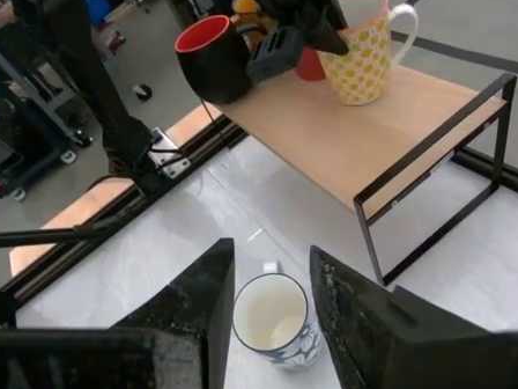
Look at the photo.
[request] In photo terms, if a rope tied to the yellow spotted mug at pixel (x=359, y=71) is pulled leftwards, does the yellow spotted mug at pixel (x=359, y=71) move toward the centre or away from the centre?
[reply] toward the centre
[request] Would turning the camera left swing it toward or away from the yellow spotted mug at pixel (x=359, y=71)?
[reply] away from
